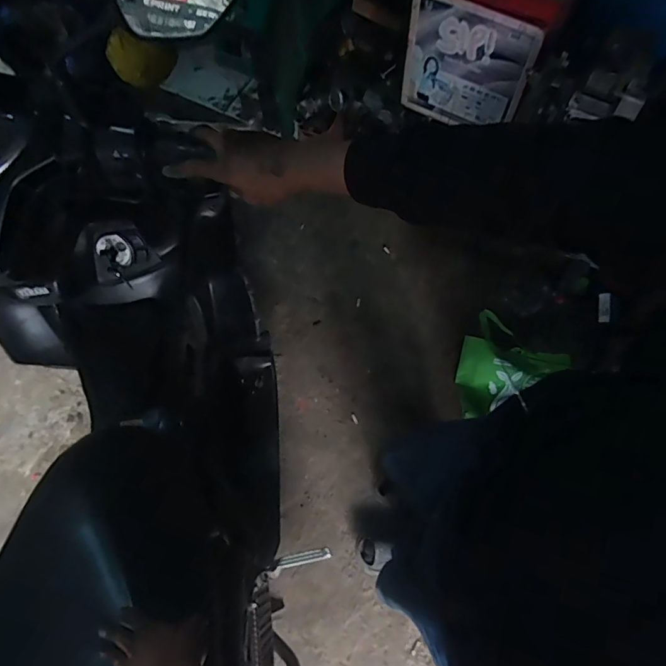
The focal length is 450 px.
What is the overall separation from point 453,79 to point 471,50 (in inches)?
3.81

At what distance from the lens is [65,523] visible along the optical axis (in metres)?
0.70

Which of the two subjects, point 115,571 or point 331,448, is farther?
point 331,448

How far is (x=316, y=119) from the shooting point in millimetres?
1559

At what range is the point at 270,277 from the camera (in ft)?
4.96

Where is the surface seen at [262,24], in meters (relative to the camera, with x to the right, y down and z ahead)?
(-0.228, -1.007, 1.539)

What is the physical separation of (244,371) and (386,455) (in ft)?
1.64

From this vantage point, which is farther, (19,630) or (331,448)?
(331,448)

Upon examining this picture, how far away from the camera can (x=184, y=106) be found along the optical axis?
6.019 feet

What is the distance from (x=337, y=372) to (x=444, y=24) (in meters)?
1.08

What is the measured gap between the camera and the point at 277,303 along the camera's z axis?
59.92 inches

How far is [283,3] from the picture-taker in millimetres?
1502

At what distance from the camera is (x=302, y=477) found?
53.65 inches

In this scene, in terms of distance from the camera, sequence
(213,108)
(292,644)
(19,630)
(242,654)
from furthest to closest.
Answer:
(213,108), (292,644), (242,654), (19,630)

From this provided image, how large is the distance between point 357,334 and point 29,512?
1020 mm

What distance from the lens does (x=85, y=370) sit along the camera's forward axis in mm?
864

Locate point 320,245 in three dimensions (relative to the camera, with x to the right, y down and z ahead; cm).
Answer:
(-4.1, -30.5, 162.6)

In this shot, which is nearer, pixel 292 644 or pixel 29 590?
pixel 29 590

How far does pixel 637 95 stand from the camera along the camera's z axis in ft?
3.54

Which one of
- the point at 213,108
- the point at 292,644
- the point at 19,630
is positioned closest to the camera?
the point at 19,630

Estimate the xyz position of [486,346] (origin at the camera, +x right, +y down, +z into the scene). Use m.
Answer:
(0.485, 0.047, 1.406)

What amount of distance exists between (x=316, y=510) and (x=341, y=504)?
2.94 inches

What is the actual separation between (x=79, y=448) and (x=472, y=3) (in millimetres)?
1456
